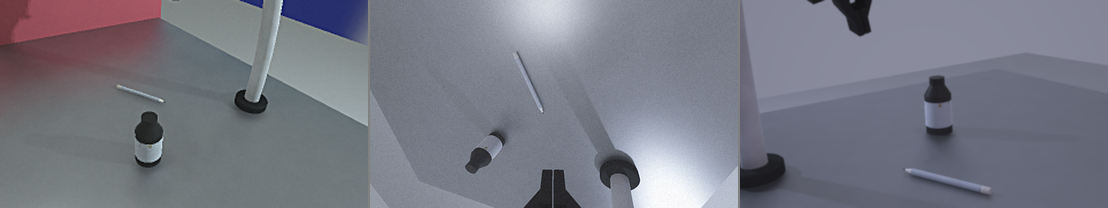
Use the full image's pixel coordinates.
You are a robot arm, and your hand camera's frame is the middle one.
1. Pixel (x=585, y=121) farther than pixel (x=635, y=23) by?
10.3 centimetres
2. Find the depth of the pen at (x=527, y=80).
33.5 centimetres
3. In this picture, how far from the camera is the bottle at (x=485, y=152)?
38.3 centimetres
4. How far does pixel (x=529, y=167) sit from the bottle at (x=485, y=152)?
15.1 centimetres
5. Tell me which of pixel (x=529, y=167) and pixel (x=693, y=7) sits nearer to the lens.
pixel (x=693, y=7)
6. depth of pixel (x=515, y=26)
30.1 centimetres
7. Depth of pixel (x=508, y=18) from the viewer?
29.6 centimetres
